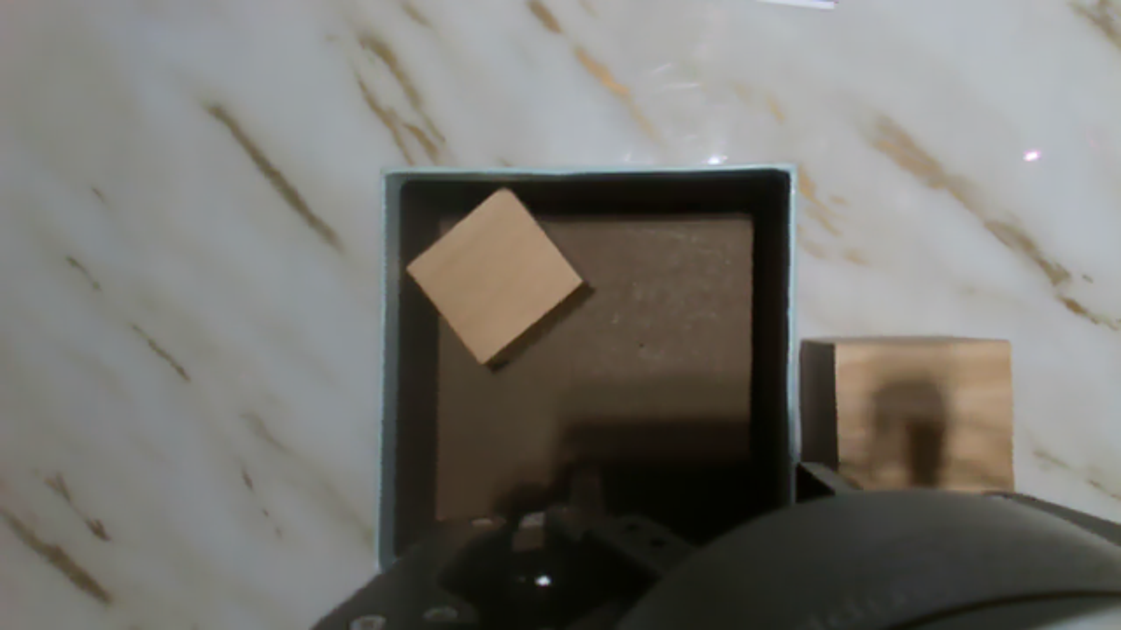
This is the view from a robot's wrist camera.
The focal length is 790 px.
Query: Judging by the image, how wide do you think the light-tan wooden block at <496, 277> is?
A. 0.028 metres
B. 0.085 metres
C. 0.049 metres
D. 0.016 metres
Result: C. 0.049 metres
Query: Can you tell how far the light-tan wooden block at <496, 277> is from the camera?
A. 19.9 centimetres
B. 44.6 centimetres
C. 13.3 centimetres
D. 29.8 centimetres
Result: D. 29.8 centimetres
